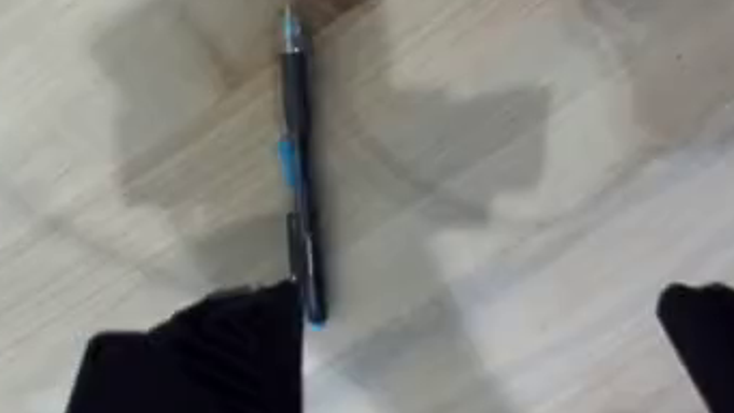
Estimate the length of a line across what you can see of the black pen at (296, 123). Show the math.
Real size ≈ 14.3 cm
Edges: (288, 9), (310, 322)
Size in the image = √((310 − 288)² + (322 − 9)²) = 314 px
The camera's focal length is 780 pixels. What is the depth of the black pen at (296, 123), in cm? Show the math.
Distance from the camera = focal length × real size / size in the image = 780 × 14.3 / 314 = 35.5 cm
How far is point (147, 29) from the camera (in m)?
0.325
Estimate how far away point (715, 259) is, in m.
0.400
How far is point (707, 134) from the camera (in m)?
0.375
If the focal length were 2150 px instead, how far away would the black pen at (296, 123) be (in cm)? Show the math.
Distance from the camera = focal length × real size / size in the image = 2150 × 14.3 / 314 = 97.9 cm
